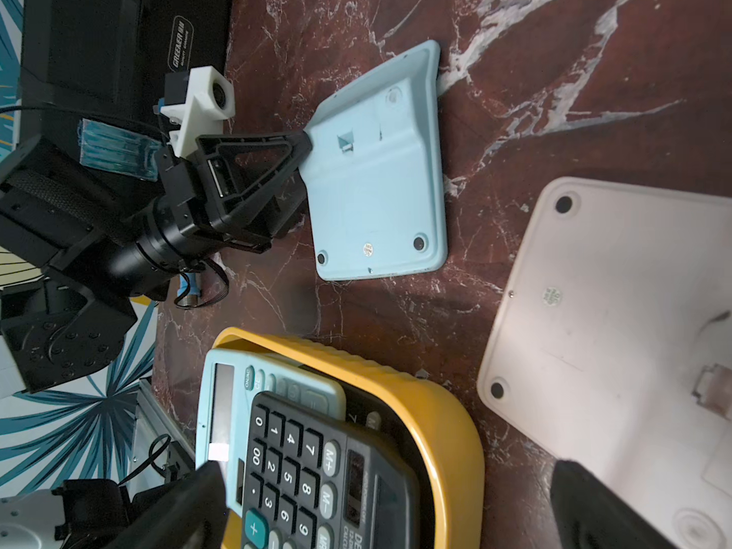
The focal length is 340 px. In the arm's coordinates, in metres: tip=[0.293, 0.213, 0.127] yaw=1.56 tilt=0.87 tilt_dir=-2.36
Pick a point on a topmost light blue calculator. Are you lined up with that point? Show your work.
Topmost light blue calculator: pixel (240, 374)
Where the gripper would land if it went straight down: (519, 410)
Offset right in the image: about -0.210 m
Offset up in the image: about 0.001 m
Image right, in the arm's axes = (cos(yaw), sin(yaw)) = (cos(1.56), sin(1.56)) = (0.011, 1.000)
Image up, in the arm's axes = (-sin(yaw), cos(yaw)) = (-1.000, 0.011)
Move = offset right * image right + offset up * image up = -0.210 * (0.011, 1.000) + 0.001 * (-1.000, 0.011) = (-0.003, -0.210) m
Target = tip + move = (0.293, 0.213) + (-0.003, -0.210) = (0.290, 0.003) m
Length of the move = sqrt((-0.003)^2 + (-0.210)^2) = 0.210 m
Lined up (within 0.02 m)? 0.210 >= 0.02, so no
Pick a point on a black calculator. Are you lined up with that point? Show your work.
Black calculator: pixel (331, 486)
Where the gripper would land if it went straight down: (519, 410)
Offset right in the image: about -0.087 m
Offset up in the image: about -0.043 m
Image right, in the arm's axes = (cos(yaw), sin(yaw)) = (cos(1.56), sin(1.56)) = (0.011, 1.000)
Image up, in the arm's axes = (-sin(yaw), cos(yaw)) = (-1.000, 0.011)
Move = offset right * image right + offset up * image up = -0.087 * (0.011, 1.000) + (-0.043) * (-1.000, 0.011) = (0.042, -0.087) m
Target = tip + move = (0.293, 0.213) + (0.042, -0.087) = (0.335, 0.126) m
Length of the move = sqrt(0.042^2 + (-0.087)^2) = 0.097 m
Lined up (within 0.02 m)? 0.097 >= 0.02, so no
